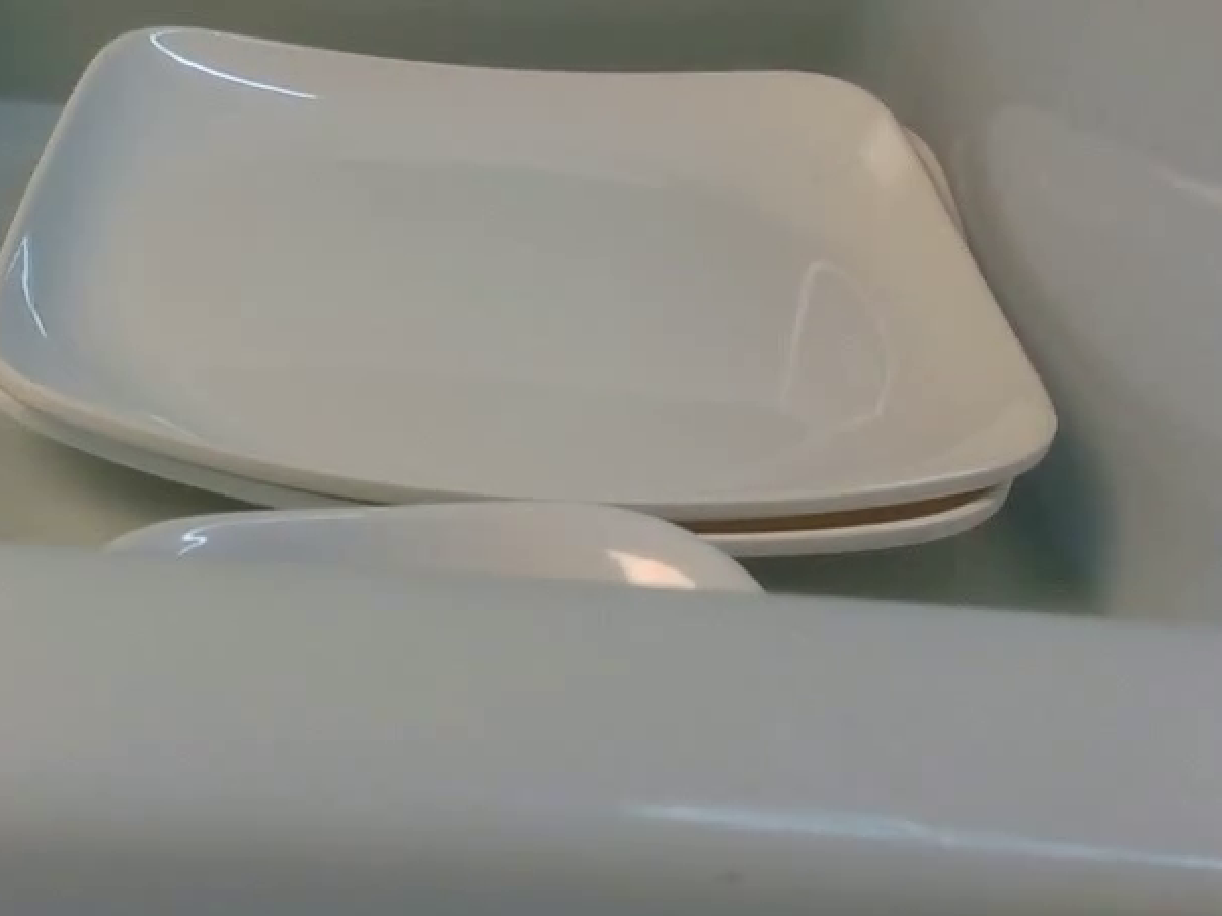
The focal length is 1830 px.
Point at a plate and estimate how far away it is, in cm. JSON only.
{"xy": [388, 282], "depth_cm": 45.9}
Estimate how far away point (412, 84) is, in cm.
54.9
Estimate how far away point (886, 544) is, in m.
0.366
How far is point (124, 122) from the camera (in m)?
0.505
